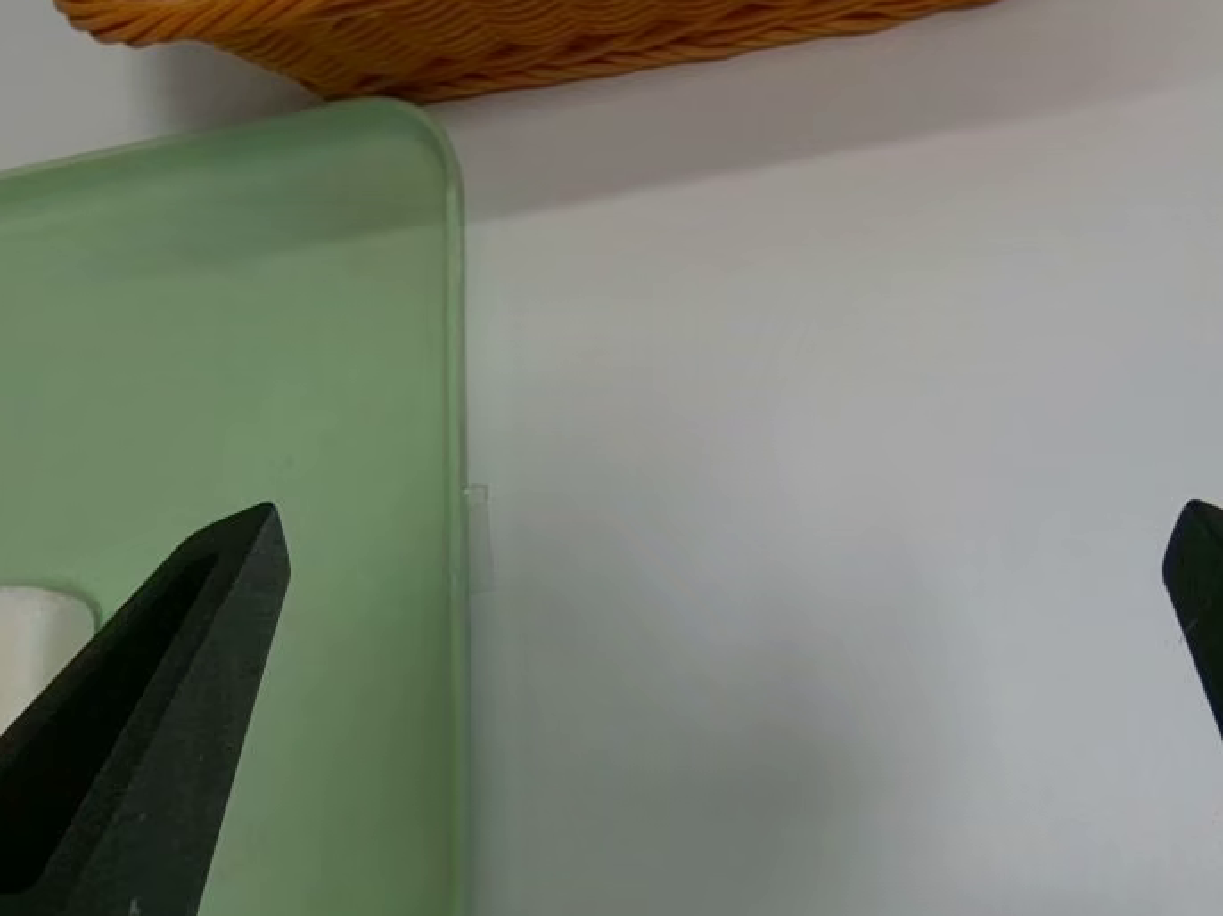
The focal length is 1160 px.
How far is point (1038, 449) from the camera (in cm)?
28.9
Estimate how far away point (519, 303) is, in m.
0.334
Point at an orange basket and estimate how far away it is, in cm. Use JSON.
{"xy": [410, 18], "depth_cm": 30.6}
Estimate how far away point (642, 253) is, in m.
0.331
